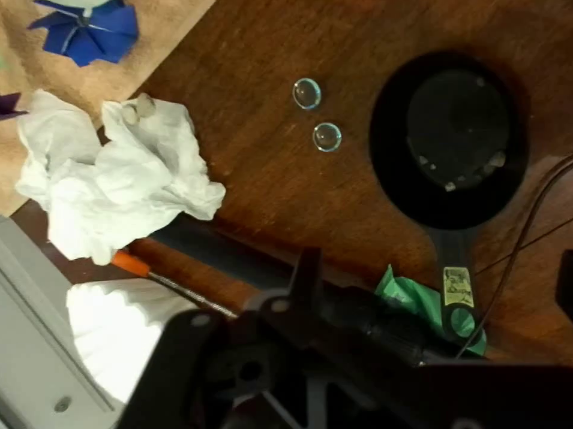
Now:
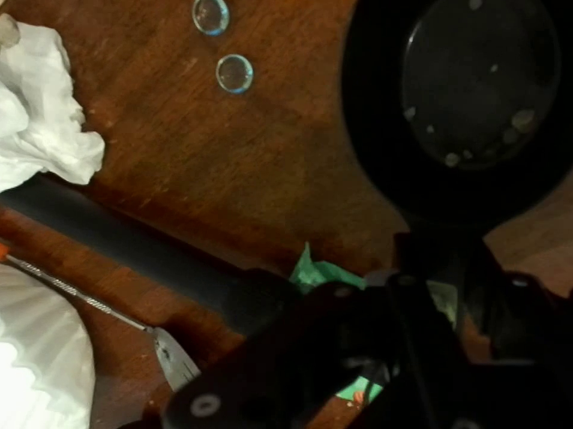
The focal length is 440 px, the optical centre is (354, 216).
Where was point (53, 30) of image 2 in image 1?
[182, 105]
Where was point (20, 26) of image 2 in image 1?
[155, 102]
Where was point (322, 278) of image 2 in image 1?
[402, 291]
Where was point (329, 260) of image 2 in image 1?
[406, 276]
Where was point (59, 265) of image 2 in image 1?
[188, 278]
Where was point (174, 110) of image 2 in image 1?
[278, 163]
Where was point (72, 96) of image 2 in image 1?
[199, 154]
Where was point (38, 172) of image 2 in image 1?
[178, 215]
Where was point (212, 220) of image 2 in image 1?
[310, 245]
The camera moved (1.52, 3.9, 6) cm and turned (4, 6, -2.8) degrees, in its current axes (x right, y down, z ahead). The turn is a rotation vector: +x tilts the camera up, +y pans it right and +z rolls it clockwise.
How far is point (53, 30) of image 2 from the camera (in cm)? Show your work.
Match in image 1: (182, 105)
Lens distortion: small
Corrected for the turn = (182, 105) rotated by (-4, -6, 2.8) degrees = (135, 123)
Disparity in y = 123 − 30 = 93 px
Pixels from centre = 123 − 216 = -93 px
Depth = (focal length × move down − pixels from centre × move ahead) / disparity = (440 × 3.9 − (-93) × 6) / 93 = (1716 − (-558)) / 93 = 2274 / 93 = 24.5 cm
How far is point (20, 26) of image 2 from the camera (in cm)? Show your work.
Match in image 1: (155, 102)
Lens distortion: small
Corrected for the turn = (155, 102) rotated by (-4, -6, 2.8) degrees = (106, 118)
Disparity in y = 118 − 26 = 92 px
Pixels from centre = 118 − 216 = -98 px
Depth = (focal length × move down − pixels from centre × move ahead) / disparity = (440 × 3.9 − (-98) × 6) / 92 = (1716 − (-588)) / 92 = 2304 / 92 = 25.0 cm
